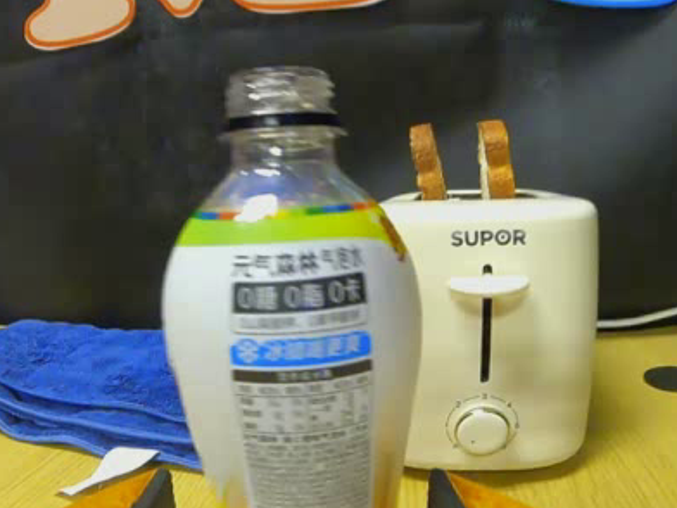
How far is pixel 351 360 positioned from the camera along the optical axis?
108 mm

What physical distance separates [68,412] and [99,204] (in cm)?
29.4

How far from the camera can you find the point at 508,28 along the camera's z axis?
0.460 metres

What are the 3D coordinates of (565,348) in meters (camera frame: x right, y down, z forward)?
(0.120, 0.056, 0.271)

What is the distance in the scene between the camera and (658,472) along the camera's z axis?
26.1 cm

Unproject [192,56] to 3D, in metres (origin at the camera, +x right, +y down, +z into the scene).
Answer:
(-0.138, -0.215, 0.488)

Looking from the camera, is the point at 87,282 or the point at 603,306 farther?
the point at 87,282

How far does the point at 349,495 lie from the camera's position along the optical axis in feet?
0.387

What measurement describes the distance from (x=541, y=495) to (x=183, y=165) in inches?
17.82

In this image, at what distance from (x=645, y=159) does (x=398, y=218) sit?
12.77 inches

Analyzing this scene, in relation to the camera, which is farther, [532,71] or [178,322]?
[532,71]

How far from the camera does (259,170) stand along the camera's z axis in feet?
0.385

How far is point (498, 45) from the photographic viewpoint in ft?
1.534

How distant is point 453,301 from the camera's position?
27.9cm

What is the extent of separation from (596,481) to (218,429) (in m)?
0.251

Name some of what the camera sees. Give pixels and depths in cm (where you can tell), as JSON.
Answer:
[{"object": "capless water bottle", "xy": [291, 391]}, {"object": "white toaster", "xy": [491, 329], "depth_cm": 27.3}]

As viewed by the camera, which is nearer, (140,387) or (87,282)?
(140,387)

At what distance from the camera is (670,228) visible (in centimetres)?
47.3
